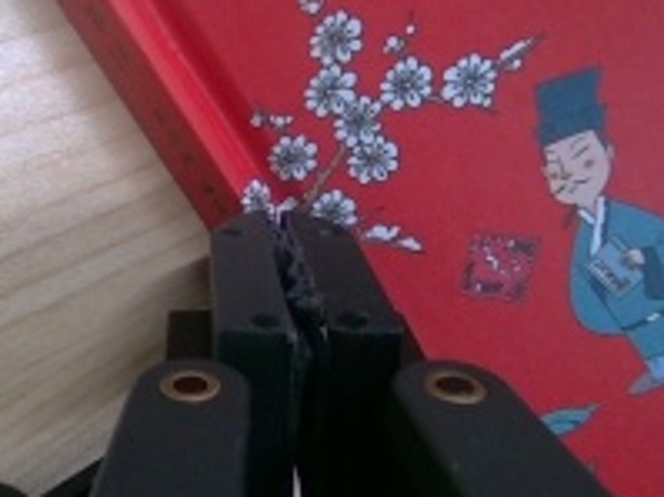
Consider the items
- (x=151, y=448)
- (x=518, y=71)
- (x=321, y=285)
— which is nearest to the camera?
(x=151, y=448)

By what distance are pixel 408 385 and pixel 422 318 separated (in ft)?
0.13

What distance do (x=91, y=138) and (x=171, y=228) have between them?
0.70 inches

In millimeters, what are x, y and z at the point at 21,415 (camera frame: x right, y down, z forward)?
(-40, 22, 88)

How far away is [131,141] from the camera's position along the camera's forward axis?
0.342 feet

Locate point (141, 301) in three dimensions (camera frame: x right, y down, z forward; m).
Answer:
(-0.028, 0.008, 0.102)

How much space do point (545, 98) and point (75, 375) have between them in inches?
2.87

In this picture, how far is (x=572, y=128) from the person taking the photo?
104mm

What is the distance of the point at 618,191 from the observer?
112 mm

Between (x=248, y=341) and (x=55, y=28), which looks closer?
(x=248, y=341)

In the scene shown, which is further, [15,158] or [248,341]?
[15,158]

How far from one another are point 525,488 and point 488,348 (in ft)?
0.18

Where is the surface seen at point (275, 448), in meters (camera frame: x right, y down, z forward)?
(-0.006, 0.021, 0.074)

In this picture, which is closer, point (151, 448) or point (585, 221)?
point (151, 448)

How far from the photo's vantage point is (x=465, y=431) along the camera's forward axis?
6.6cm

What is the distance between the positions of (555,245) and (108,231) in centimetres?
6.3

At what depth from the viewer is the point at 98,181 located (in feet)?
0.33

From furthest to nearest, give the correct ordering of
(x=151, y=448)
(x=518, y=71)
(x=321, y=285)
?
(x=518, y=71) → (x=321, y=285) → (x=151, y=448)

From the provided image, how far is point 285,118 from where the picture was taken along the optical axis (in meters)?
0.10

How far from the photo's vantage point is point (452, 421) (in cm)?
6.7

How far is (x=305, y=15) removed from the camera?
0.10 meters

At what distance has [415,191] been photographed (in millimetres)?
104

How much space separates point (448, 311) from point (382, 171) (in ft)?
0.08
